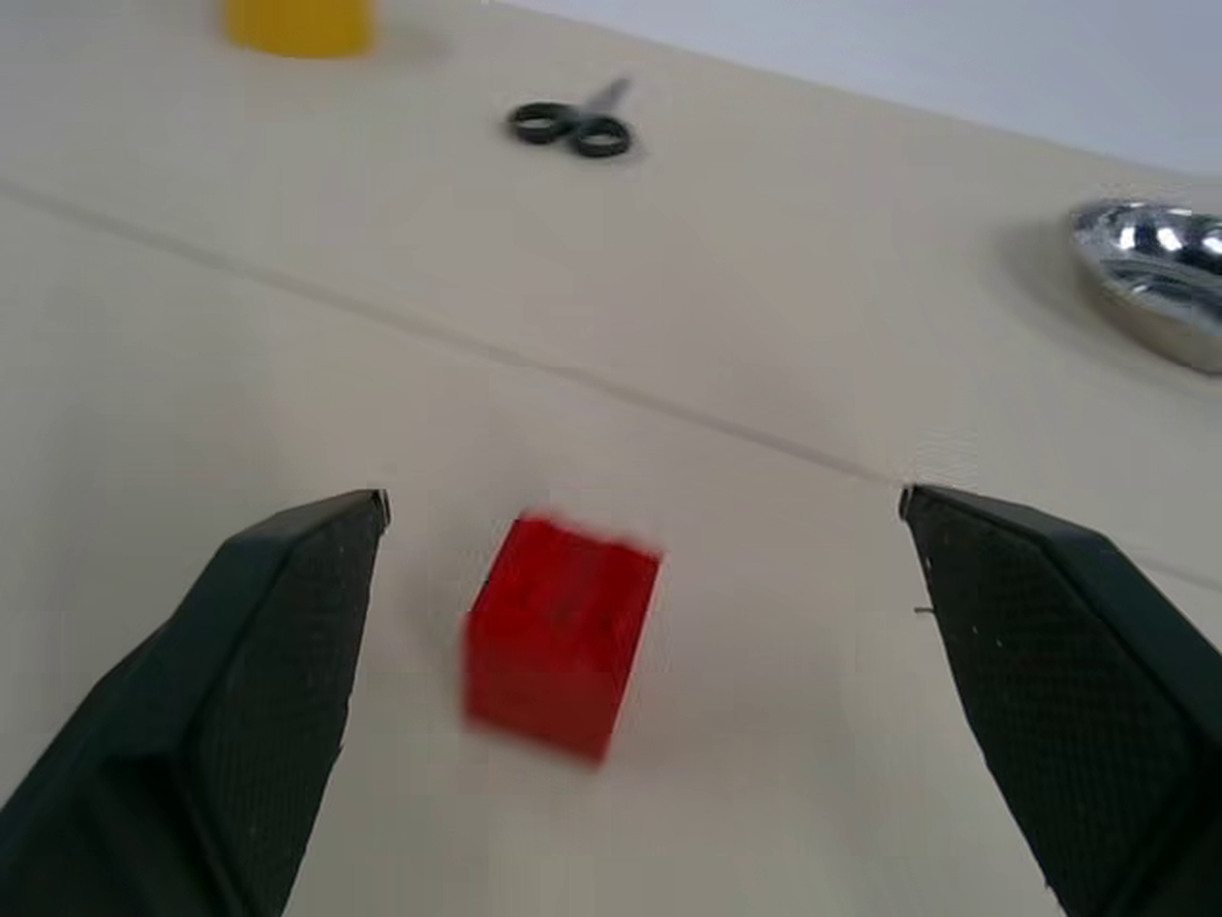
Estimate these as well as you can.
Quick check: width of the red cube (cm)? roughly 3.2 cm
